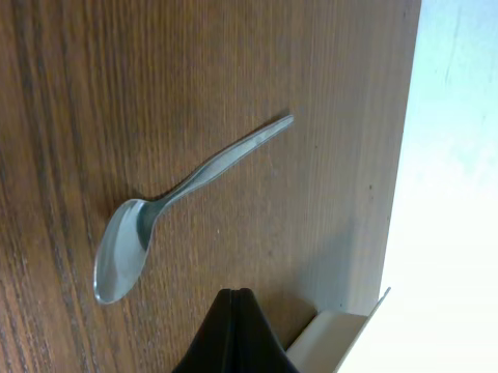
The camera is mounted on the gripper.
[request] Approach-axis distance from fingertips to the slim plain silver spoon, please. Give it in inches. Number only.
[reply] 1.3
[request] Work out how much the end effector should move sideways and vertically to point at the slim plain silver spoon. Give it in inches.
[reply] 1.6 left, 0.0 up
